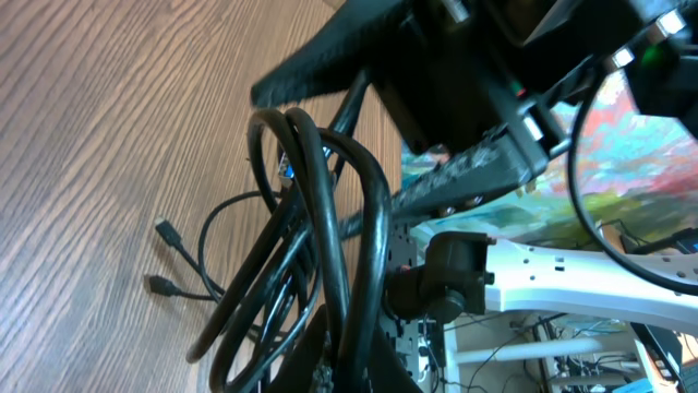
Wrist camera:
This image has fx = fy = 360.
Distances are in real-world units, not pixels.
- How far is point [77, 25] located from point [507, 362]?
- around 237.0 centimeters
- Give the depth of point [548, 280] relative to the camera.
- around 33.1 centimeters
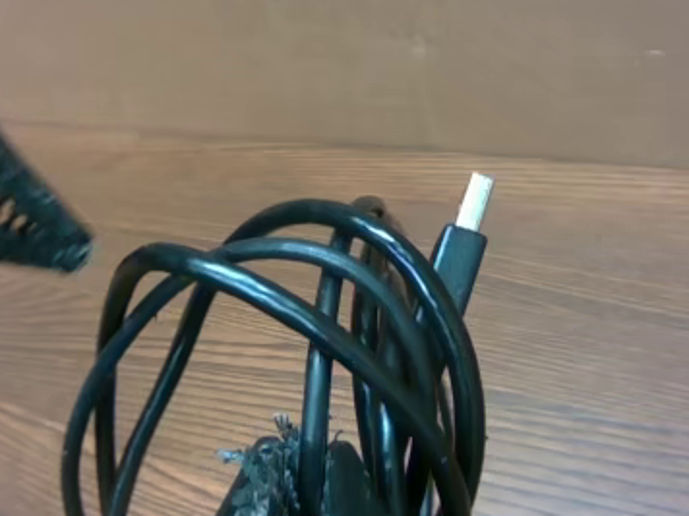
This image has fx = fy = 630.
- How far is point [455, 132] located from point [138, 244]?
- around 33.6 centimeters
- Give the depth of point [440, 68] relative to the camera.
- around 57.3 centimeters
